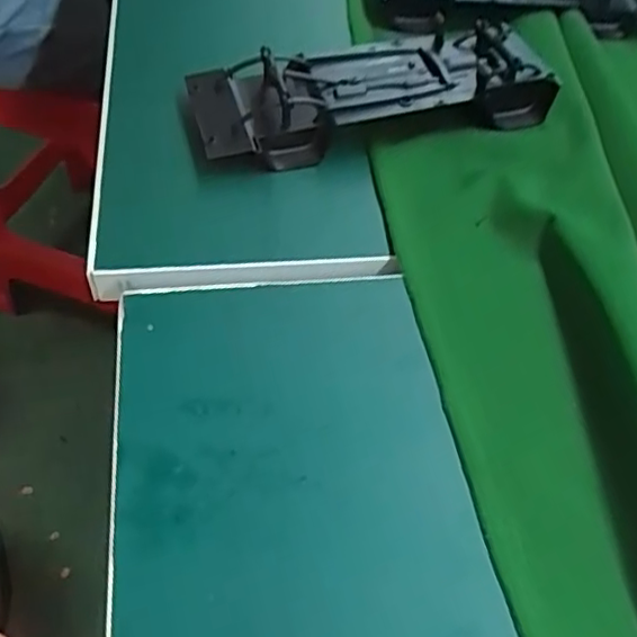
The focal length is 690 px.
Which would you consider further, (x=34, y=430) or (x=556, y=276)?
(x=34, y=430)

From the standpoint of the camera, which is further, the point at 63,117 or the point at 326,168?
the point at 63,117

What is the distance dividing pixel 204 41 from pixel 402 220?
0.347 m

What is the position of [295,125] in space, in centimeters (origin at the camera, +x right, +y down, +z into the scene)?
(-1.2, -9.9, 35.5)

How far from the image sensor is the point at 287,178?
362 millimetres

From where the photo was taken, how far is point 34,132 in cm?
90.6

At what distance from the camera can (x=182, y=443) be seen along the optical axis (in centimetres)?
25.4

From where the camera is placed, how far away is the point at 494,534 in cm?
24.1

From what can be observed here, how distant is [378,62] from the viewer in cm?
38.3

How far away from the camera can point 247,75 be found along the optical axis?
0.381 meters

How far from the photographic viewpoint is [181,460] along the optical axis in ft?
0.822

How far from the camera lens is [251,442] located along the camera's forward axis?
25.9 cm

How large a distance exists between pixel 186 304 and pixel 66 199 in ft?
3.296

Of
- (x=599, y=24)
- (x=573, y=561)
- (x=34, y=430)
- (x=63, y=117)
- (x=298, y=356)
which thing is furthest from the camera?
(x=34, y=430)

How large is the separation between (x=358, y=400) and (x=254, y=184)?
14.5 cm

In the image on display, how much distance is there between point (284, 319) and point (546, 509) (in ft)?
0.420

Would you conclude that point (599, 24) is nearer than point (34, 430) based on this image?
Yes

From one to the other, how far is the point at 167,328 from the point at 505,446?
14.5cm

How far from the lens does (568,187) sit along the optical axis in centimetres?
33.9

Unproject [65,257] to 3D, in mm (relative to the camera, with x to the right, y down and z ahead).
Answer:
(-390, -95, 1068)

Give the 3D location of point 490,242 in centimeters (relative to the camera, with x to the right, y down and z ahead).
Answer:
(8.3, -3.7, 33.3)

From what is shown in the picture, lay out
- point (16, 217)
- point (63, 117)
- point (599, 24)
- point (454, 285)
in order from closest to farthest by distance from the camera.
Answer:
point (454, 285) < point (599, 24) < point (63, 117) < point (16, 217)

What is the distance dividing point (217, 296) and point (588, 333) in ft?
0.513
